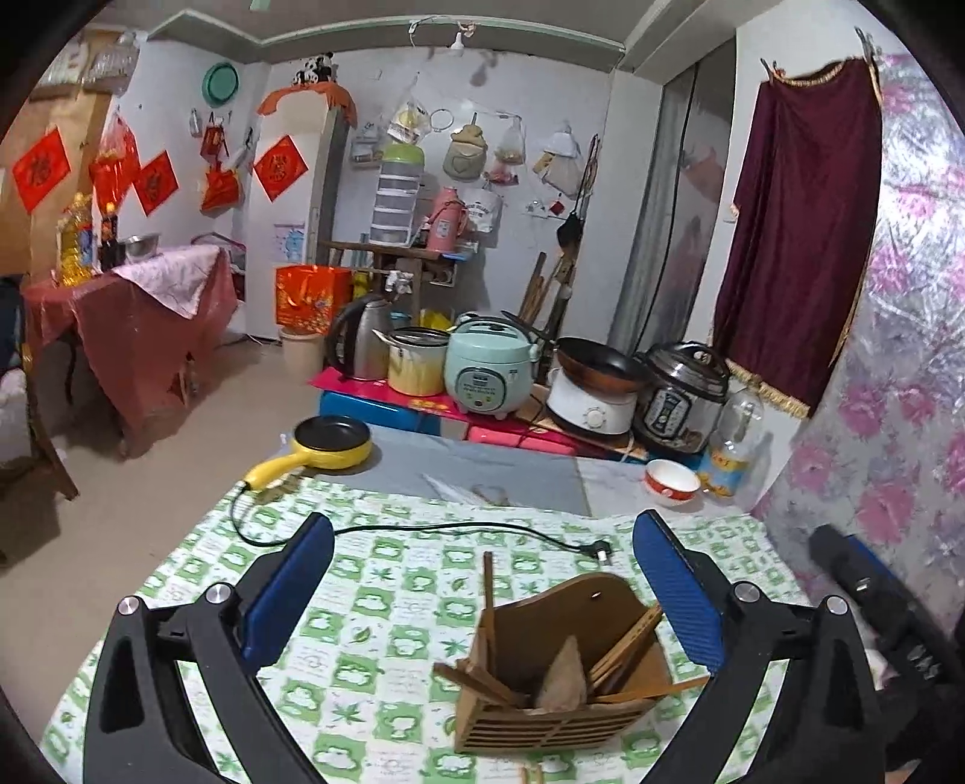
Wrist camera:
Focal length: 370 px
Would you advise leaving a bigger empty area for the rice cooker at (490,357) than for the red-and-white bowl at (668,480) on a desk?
yes
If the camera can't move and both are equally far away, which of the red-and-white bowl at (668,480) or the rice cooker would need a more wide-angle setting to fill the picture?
the rice cooker
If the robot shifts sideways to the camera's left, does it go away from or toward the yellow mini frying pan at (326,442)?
toward
